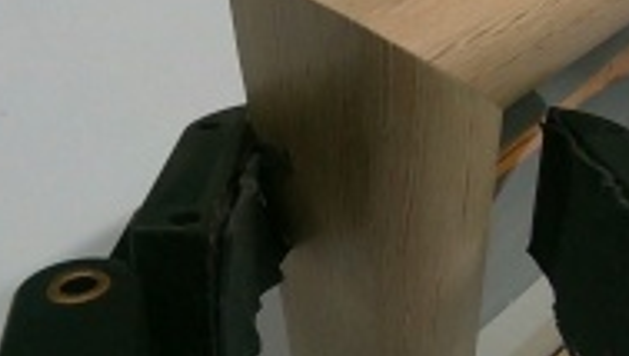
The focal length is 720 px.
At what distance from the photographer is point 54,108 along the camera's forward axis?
0.213 m

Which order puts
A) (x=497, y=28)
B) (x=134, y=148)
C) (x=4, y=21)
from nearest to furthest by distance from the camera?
(x=497, y=28)
(x=134, y=148)
(x=4, y=21)

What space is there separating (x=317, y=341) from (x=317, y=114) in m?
0.042

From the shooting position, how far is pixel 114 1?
0.792 feet

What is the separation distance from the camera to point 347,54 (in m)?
0.072

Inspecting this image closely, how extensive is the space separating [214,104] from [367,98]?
0.494ft

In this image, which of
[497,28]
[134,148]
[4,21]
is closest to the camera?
[497,28]

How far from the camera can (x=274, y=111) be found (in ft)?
0.291

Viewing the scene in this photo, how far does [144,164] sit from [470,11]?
14.8 cm

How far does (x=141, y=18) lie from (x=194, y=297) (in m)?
0.180

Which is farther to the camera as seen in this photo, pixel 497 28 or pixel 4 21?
pixel 4 21

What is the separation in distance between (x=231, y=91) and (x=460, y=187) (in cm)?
15.4

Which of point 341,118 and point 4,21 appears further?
point 4,21

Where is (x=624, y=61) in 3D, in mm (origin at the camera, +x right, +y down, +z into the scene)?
(47, -18, 106)

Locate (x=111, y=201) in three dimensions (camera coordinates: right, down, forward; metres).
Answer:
(-0.054, 0.006, 0.197)

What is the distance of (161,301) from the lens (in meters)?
0.077

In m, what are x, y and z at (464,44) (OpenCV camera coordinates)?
(0.015, -0.013, 0.069)

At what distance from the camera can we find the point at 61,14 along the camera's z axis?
235 mm

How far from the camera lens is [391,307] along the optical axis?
0.089m

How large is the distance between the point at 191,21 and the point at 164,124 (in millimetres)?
45

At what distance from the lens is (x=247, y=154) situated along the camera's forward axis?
0.094m

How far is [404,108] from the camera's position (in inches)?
2.80
